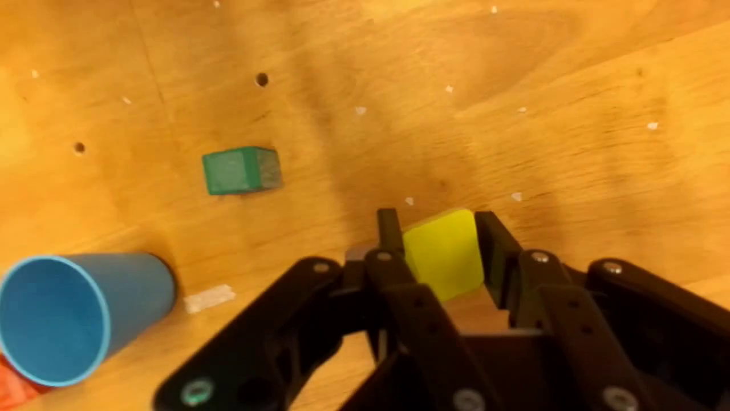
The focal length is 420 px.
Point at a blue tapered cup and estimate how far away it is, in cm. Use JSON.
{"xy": [134, 297], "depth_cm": 27.0}
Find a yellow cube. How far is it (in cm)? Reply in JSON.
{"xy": [447, 257], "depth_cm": 16.1}
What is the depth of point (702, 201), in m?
0.269
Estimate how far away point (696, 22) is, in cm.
26.3
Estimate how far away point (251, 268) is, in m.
0.315
